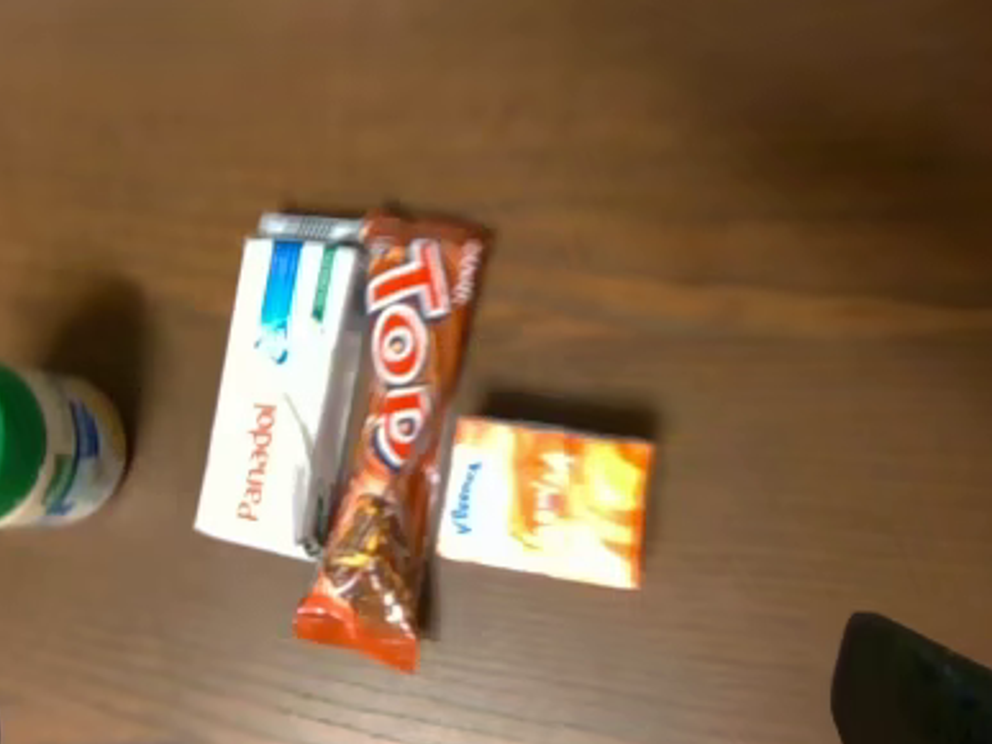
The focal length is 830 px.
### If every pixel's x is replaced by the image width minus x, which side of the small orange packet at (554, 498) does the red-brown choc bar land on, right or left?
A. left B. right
B. right

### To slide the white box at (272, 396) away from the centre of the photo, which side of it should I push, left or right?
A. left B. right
B. right

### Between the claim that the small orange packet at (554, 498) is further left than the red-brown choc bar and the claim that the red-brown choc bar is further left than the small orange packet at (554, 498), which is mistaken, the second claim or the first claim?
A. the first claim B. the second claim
A. the first claim

